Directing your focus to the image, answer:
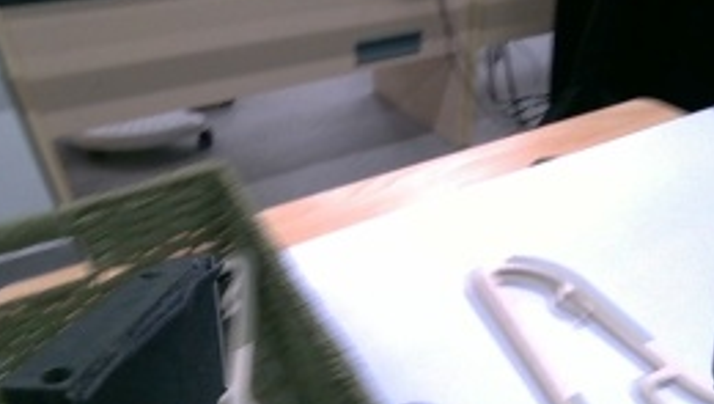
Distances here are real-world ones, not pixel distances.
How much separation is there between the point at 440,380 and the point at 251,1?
4.122ft

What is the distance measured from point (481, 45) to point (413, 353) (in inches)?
60.89

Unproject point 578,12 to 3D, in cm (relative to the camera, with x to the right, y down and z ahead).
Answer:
(56.4, -48.1, 150.8)

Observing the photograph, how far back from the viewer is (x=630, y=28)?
4.665ft

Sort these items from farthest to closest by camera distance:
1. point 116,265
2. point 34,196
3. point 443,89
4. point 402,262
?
1. point 443,89
2. point 34,196
3. point 402,262
4. point 116,265

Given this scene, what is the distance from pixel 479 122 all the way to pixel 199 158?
912 mm

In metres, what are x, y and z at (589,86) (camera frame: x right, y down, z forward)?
(0.600, -0.297, 1.516)

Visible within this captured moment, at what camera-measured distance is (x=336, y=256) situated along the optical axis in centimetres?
49.0

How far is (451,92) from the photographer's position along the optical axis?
6.159ft

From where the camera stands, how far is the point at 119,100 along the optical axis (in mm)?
1418

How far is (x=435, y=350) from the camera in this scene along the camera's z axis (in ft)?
1.296

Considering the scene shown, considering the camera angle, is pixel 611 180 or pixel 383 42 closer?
pixel 611 180

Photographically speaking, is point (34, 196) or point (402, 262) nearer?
point (402, 262)

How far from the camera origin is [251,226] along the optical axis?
0.330m

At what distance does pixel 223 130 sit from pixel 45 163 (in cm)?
78.1

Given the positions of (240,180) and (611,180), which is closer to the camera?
(611,180)

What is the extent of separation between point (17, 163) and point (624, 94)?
1431mm

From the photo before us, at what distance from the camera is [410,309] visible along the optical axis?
432mm

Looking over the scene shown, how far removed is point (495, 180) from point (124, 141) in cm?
153.9

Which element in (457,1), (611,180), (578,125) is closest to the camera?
(611,180)

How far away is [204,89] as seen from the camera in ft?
4.902

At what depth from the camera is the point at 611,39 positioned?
144.3 cm

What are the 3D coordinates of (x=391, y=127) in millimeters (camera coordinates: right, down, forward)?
(123, -253, 2082)
